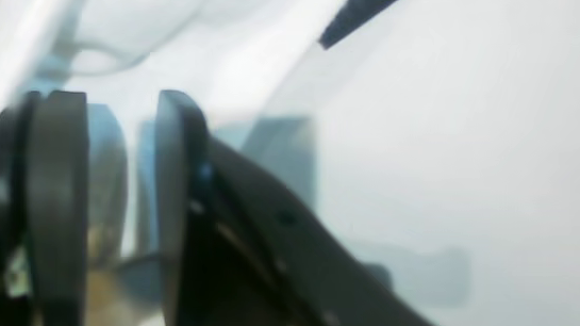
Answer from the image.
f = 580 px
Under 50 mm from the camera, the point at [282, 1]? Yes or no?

no

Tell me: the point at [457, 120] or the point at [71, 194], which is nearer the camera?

the point at [71, 194]

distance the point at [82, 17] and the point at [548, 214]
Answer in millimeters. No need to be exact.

98 mm

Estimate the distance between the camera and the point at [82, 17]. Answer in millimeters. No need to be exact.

112 mm

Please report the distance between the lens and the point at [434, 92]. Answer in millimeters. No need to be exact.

124 mm

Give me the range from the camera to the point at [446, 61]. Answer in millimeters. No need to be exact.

123 mm

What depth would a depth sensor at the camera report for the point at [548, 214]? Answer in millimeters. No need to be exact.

125 mm

